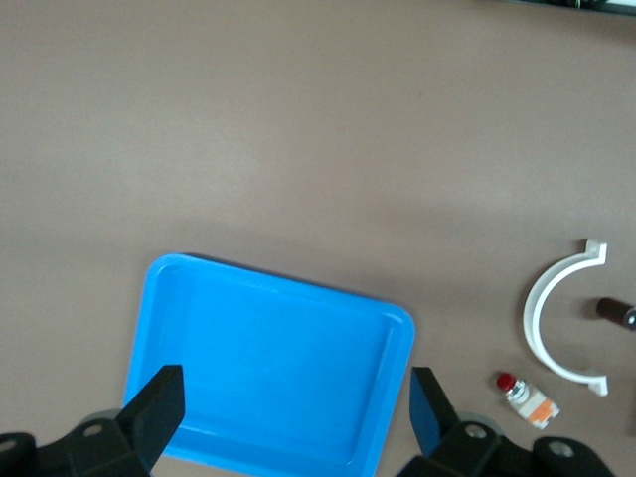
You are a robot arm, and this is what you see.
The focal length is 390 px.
Quick one: fingertip distance to the blue tray at (x=294, y=365) (m)? A rough figure will do. Answer in a sentence.
Answer: Right now, the blue tray at (x=294, y=365) is 0.36 m from the gripper tips.
